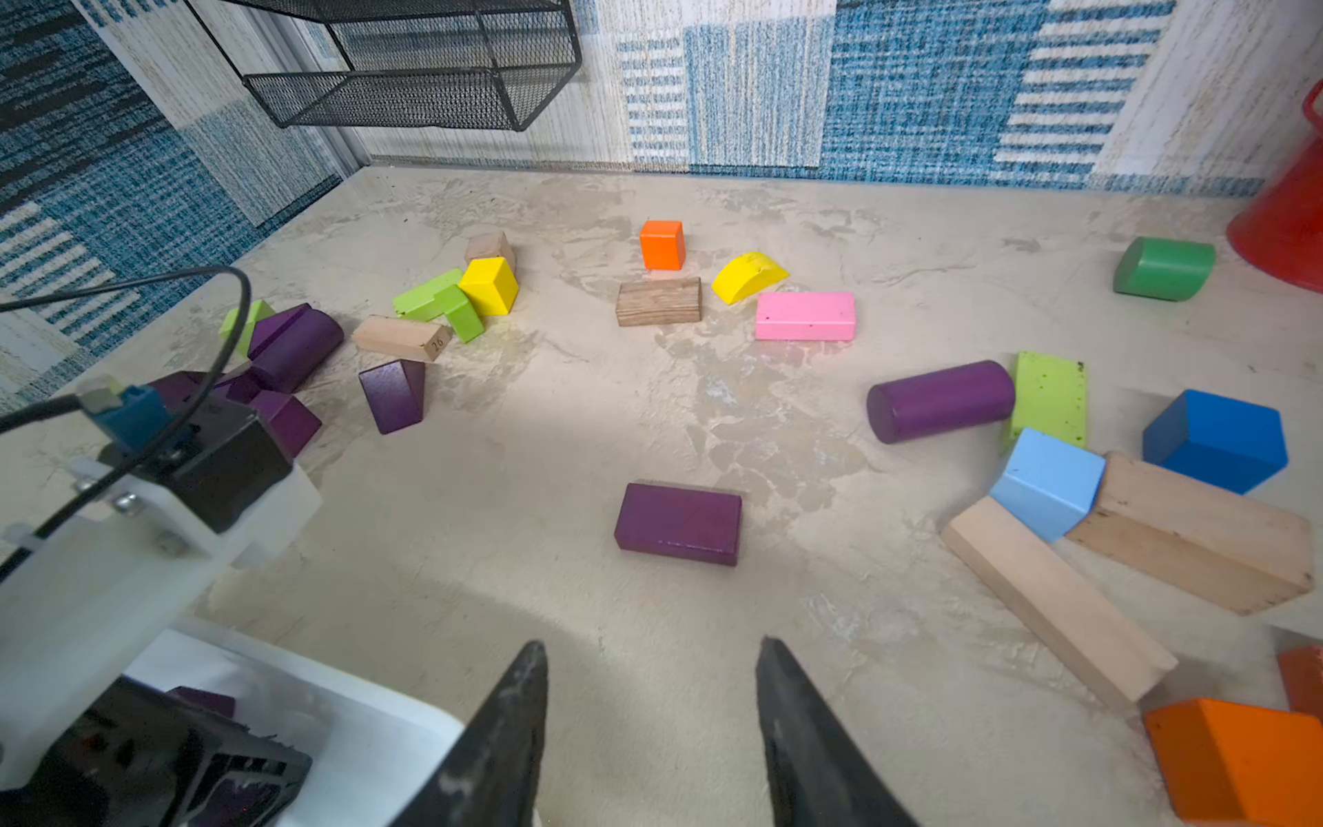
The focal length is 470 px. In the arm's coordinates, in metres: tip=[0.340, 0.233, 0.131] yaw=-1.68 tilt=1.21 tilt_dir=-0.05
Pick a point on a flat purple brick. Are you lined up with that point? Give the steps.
Flat purple brick: pixel (678, 523)
Where the gripper would land if lowered straight down: (705, 765)
Gap right in the image ~ -0.006 m
Gap up in the image ~ 0.087 m
Image right, in the arm's axes = (cos(yaw), sin(yaw)) = (cos(-1.68), sin(-1.68)) = (-0.109, -0.994)
Image up, in the arm's axes = (-sin(yaw), cos(yaw)) = (0.994, -0.109)
Move = gap right * image right + gap up * image up = -0.006 * (-0.109, -0.994) + 0.087 * (0.994, -0.109) = (0.087, -0.004) m
Goal = tip + move = (0.340, 0.233) + (0.087, -0.004) = (0.427, 0.229) m
Distance to move = sqrt(0.087**2 + (-0.004)**2) = 0.087 m
Lined up (within 0.02 m)? 0.087 >= 0.02, so no
